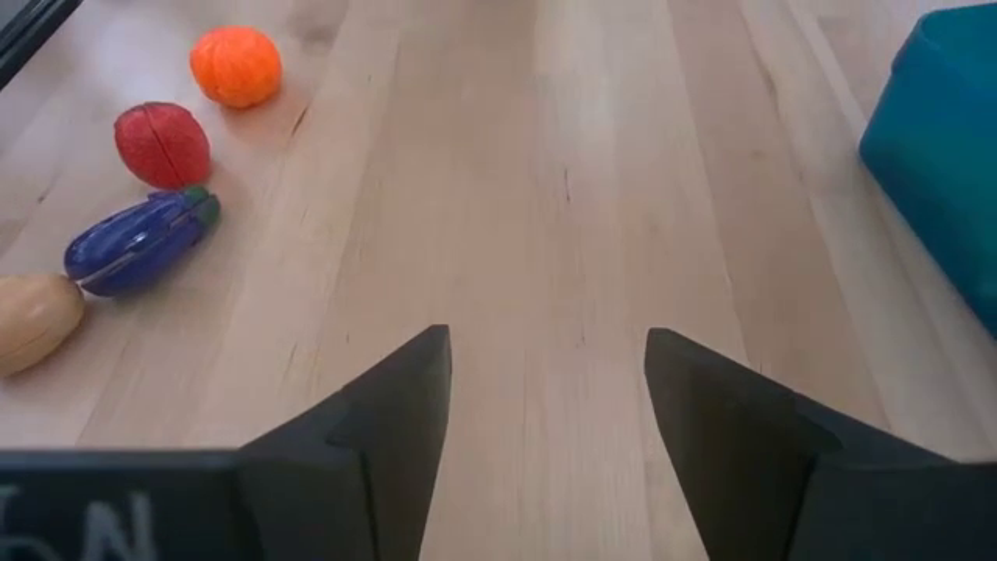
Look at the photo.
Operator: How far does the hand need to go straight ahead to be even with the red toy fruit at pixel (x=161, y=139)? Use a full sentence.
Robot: In the gripper's forward direction, the gap from the tips to the red toy fruit at pixel (x=161, y=139) measures 17.8 cm.
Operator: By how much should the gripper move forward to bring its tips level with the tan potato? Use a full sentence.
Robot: Depth-wise, along the approach, the tan potato lies in front of the fingers by 10.8 cm.
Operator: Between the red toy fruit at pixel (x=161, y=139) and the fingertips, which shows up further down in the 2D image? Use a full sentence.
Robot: In the 2D image, the fingertips appear further down.
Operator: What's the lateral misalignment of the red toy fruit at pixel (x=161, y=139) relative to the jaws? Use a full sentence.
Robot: The lateral move that lines the hand up with the red toy fruit at pixel (x=161, y=139) is 18.8 cm to the left.
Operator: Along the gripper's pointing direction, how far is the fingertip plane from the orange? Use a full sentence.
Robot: The remaining forward travel before the fingers are even with the orange is 23.5 cm.
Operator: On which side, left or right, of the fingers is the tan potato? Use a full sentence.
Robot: To bring the tool in line with the tan potato, nudge it left.
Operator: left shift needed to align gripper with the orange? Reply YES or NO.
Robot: YES.
